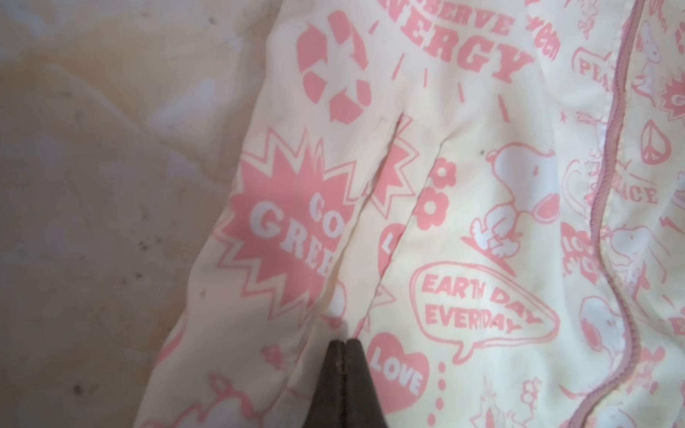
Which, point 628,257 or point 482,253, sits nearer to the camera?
point 482,253

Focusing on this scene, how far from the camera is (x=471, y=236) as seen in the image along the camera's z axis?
0.110m

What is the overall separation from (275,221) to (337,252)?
27 millimetres

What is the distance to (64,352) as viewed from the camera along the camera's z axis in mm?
72

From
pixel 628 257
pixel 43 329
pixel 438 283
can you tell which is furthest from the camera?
pixel 628 257

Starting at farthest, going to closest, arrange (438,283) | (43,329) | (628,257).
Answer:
(628,257) > (438,283) > (43,329)

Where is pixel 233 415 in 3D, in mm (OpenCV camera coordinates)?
(-32, 55, 75)

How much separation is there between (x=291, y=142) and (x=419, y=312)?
0.080 m

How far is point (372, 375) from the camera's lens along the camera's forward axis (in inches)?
3.76

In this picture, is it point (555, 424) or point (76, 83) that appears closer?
point (76, 83)

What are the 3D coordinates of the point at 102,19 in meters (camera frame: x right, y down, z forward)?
(-0.071, -0.054, 0.074)

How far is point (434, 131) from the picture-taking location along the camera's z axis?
103 mm

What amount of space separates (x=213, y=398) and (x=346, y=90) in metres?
0.097

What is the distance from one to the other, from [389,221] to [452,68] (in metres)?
0.062

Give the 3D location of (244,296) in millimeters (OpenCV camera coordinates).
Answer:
(-29, 23, 76)

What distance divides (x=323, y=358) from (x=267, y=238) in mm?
46

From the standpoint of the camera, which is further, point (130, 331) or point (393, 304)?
point (393, 304)

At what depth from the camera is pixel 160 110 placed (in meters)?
0.080

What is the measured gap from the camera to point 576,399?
0.126 metres

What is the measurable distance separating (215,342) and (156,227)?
0.038m

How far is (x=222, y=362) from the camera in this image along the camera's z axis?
0.074m

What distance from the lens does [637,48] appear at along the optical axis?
157 mm

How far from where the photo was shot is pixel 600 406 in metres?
0.138
